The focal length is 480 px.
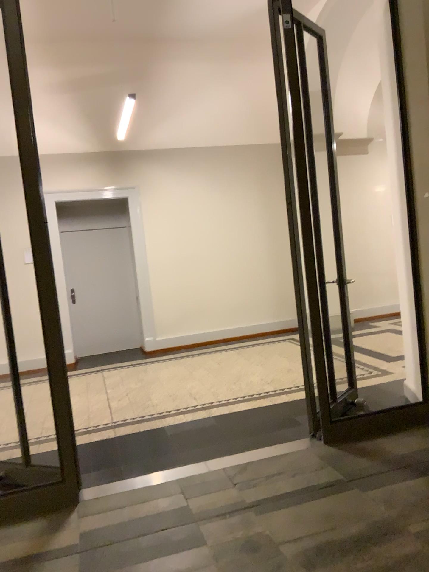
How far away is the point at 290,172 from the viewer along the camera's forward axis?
10.9 feet

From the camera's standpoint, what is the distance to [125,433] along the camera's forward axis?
3832 millimetres

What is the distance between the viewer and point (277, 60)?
3160 millimetres

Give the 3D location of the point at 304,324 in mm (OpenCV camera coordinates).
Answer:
(640, 313, 3373)

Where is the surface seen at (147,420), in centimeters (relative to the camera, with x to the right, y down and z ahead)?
(-57, 122, 414)

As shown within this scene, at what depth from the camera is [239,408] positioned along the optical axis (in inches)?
165

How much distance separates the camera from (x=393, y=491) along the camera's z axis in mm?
2588

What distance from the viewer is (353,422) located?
338 cm

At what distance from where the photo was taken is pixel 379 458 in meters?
2.98

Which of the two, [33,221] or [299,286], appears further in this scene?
[299,286]

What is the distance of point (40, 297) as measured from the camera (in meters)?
2.80

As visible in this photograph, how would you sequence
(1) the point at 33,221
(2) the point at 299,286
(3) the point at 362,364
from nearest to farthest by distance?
(1) the point at 33,221 → (2) the point at 299,286 → (3) the point at 362,364

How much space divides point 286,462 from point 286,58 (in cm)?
266

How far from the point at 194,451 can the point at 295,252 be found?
1582 millimetres

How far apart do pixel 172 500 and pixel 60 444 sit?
2.52 feet

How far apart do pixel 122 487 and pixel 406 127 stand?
3143mm

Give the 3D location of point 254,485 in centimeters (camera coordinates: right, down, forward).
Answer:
(25, 122, 283)

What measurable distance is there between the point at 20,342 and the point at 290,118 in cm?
235

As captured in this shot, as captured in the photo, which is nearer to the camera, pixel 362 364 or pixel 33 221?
pixel 33 221

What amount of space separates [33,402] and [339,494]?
9.67 feet

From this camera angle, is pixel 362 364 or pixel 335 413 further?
pixel 362 364

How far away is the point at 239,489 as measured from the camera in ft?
9.18

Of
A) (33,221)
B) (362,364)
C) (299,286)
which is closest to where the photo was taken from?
(33,221)
